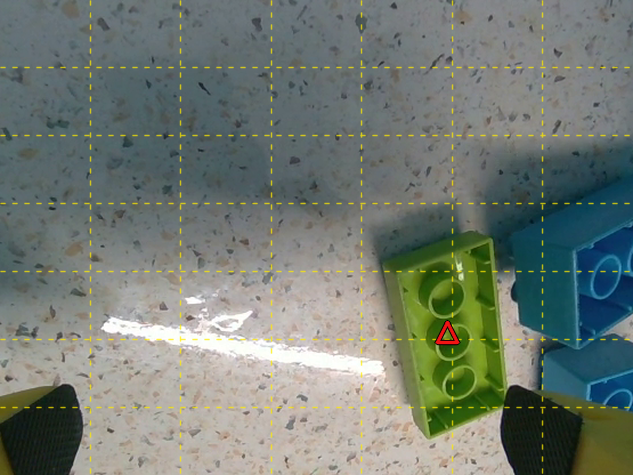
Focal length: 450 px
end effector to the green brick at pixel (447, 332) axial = 2 inches.
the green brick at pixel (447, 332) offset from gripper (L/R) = 2 inches to the right.
